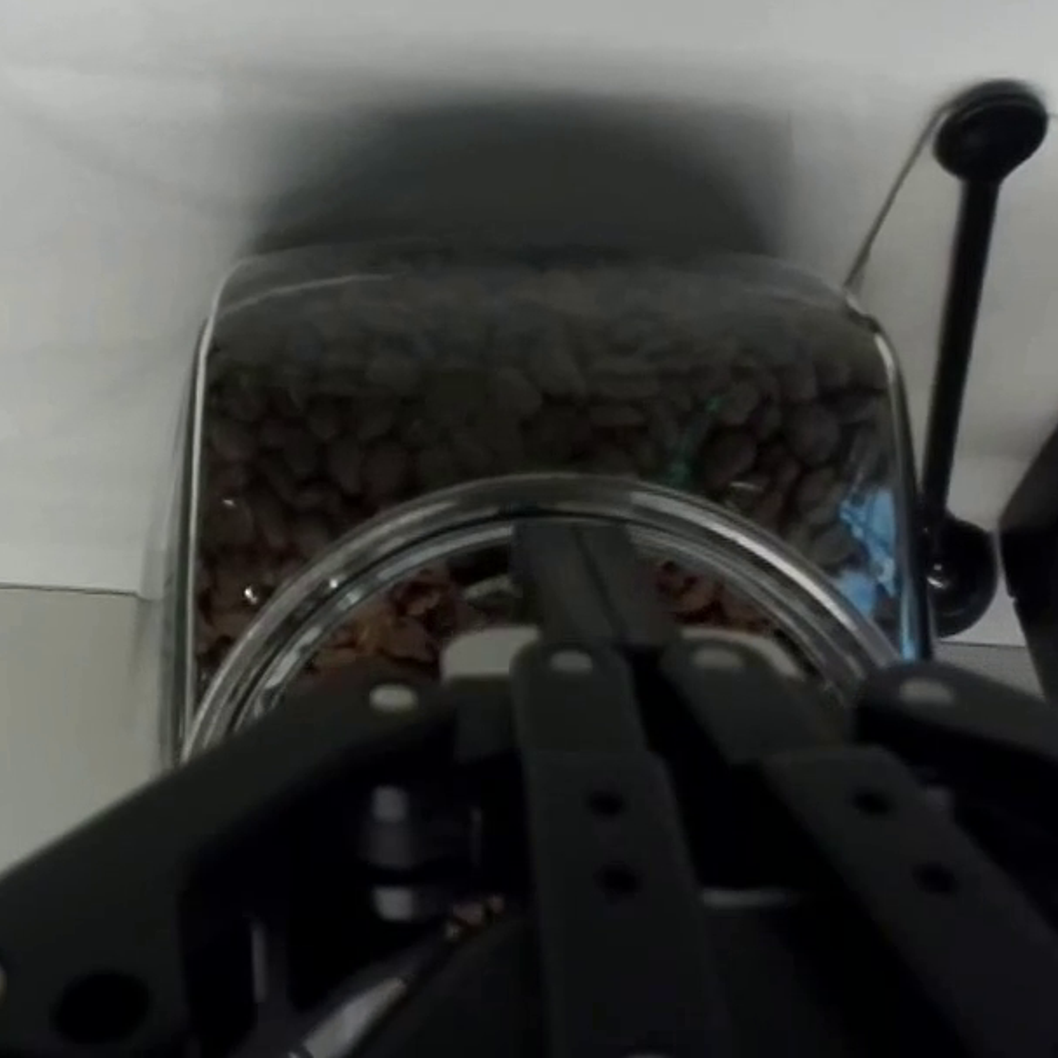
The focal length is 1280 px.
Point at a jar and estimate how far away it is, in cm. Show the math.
Location: (447, 393)
Edges: (179, 506), (905, 437)
Size in pixels = √((905 − 179)² + (506 − 437)²) = 729 px
Actual size ≈ 12.7 cm
Depth = focal length × actual size / size in pixels = 1280 × 12.7 / 729 = 22.3 cm
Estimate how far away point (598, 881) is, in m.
0.089
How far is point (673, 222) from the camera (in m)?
0.289
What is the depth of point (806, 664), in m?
0.190
